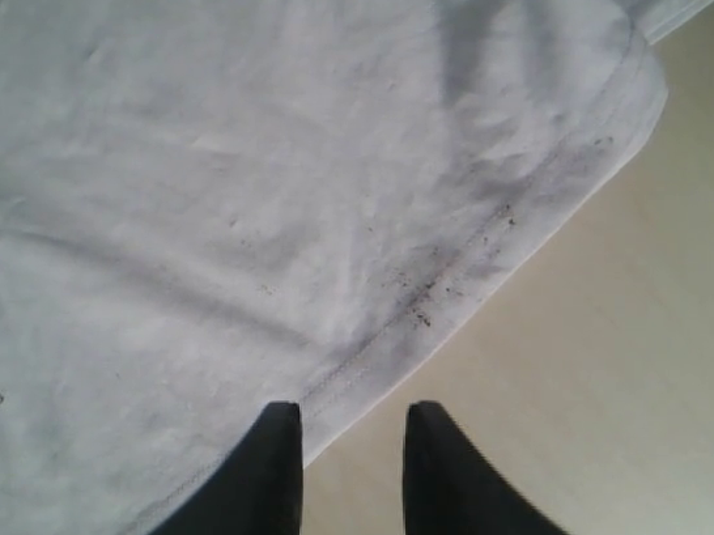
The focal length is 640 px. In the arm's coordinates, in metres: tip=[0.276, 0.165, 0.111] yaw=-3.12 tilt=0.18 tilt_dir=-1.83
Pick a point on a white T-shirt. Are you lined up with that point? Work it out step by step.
White T-shirt: at (196, 179)
Where the gripper would land: (332, 300)
Error right in the picture ≈ -0.049 m
Error up in the picture ≈ 0.043 m
Picture right, in the arm's axes = (cos(yaw), sin(yaw)) = (cos(-3.12), sin(-3.12)) = (-1.000, -0.022)
Picture up, in the arm's axes = (-sin(yaw), cos(yaw)) = (0.022, -1.000)
Move = error right × picture right + error up × picture up = -0.049 × (-1.000, -0.022) + 0.043 × (0.022, -1.000) = (0.050, -0.042) m
Goal = tip + move = (0.276, 0.165) + (0.050, -0.042) = (0.326, 0.123) m
Distance to move = √(0.050² + (-0.042)²) = 0.065 m
Lined up (within 0.02 m)? 0.065 ≥ 0.02, so no
